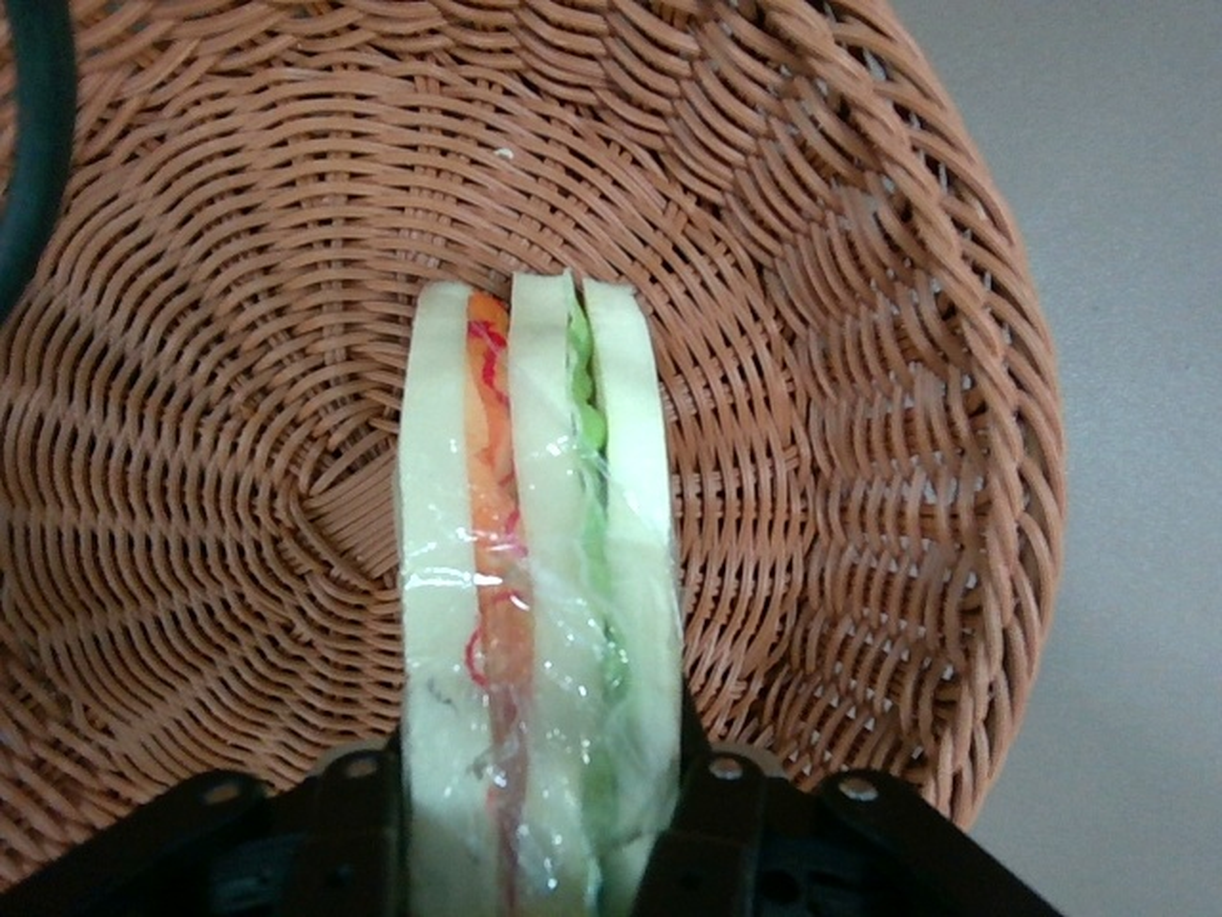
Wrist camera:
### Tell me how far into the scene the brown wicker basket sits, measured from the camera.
Around 0.18 m.

